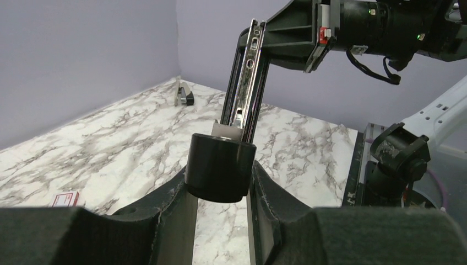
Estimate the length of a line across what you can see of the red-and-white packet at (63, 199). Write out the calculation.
Actual span ~ 4.0 cm
Edge pixels: (54, 200), (77, 198)
Span in pixels = sqrt((77 - 54)**2 + (200 - 198)**2) = 23 px
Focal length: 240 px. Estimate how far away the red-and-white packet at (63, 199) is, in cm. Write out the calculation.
Depth = focal length * actual span / span in pixels = 240 * 4.0 / 23 = 41.7 cm
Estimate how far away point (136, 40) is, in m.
0.776
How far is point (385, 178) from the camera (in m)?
0.464
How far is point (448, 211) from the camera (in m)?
0.468
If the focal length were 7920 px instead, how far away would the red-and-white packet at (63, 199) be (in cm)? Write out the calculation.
Depth = focal length * actual span / span in pixels = 7920 * 4.0 / 23 = 1377.4 cm
